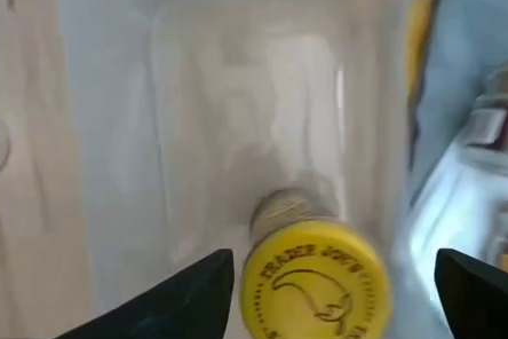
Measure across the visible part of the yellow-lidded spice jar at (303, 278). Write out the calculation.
True size ≈ 4.6 cm
Endpoints: (244, 270), (389, 292)
Apparent size = √((389 - 244)² + (292 - 270)²) = 147 px
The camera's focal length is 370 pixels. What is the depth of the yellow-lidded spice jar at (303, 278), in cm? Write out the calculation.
Distance = focal length × true size / apparent size = 370 × 4.6 / 147 = 11.6 cm
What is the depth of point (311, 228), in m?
0.113
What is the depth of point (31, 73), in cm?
20.7
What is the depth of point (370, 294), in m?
0.114
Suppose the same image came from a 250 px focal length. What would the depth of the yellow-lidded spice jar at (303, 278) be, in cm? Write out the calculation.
Distance = focal length × true size / apparent size = 250 × 4.6 / 147 = 7.8 cm
